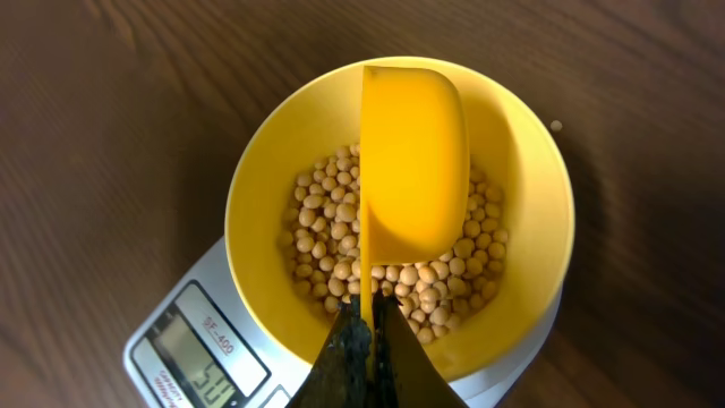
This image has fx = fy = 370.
What's the z-distance of the surface at column 306, row 230 from the camera in millimetres?
163 millimeters
For this image, determine the depth of the surface at column 198, row 71. Give it in millimetres.
276 millimeters
What's the camera depth reading for the surface at column 152, row 19 in millimetres?
306 millimeters
